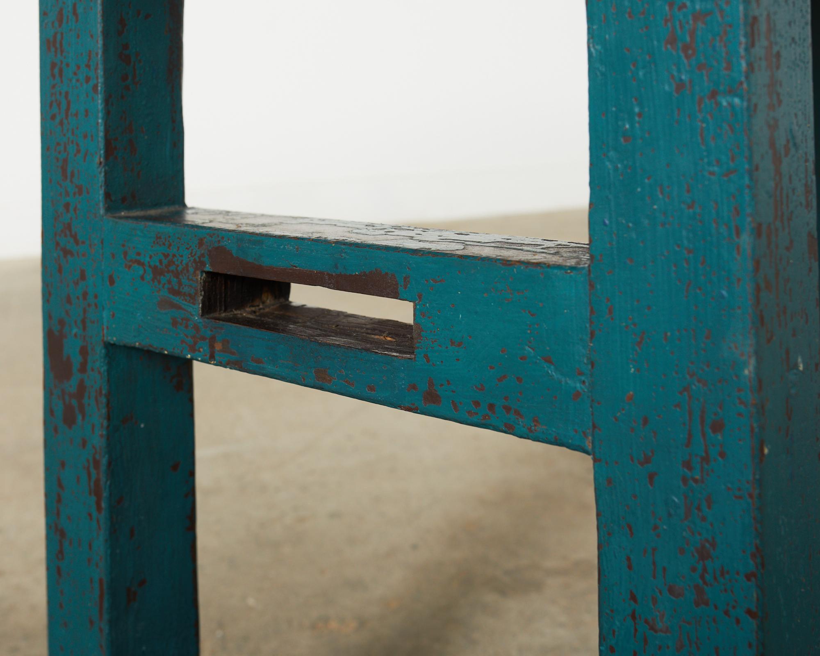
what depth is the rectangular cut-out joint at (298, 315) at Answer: 33.6 in
